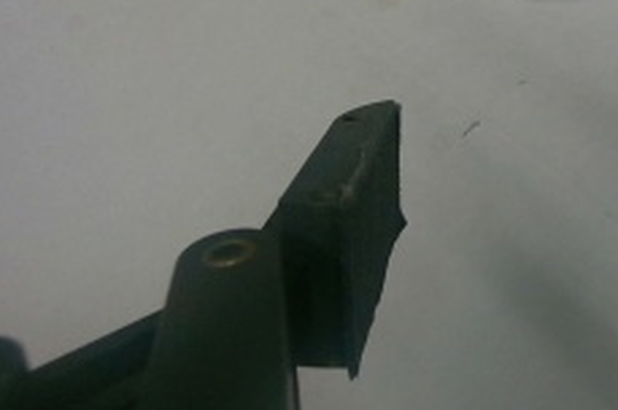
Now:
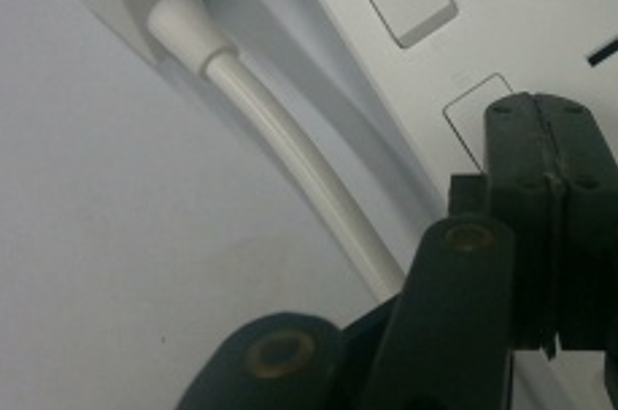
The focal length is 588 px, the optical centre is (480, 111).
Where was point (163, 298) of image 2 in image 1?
out of view
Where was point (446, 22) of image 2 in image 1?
out of view
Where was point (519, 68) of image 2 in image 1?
out of view
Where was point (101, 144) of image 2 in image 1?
out of view
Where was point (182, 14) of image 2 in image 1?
out of view
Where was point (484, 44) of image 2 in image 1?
out of view
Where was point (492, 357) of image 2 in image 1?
on the gripper
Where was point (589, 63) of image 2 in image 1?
out of view
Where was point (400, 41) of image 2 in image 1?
out of view
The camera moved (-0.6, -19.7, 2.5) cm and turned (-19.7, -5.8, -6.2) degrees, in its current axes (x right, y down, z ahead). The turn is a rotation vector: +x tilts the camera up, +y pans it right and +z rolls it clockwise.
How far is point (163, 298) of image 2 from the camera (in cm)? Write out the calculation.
Same point in image 1: out of view, so can't triangulate
Depth by eye ~ 14.5 cm
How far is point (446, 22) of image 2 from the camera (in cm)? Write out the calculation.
Same point in image 1: out of view, so can't triangulate
Depth by eye ~ 11.9 cm
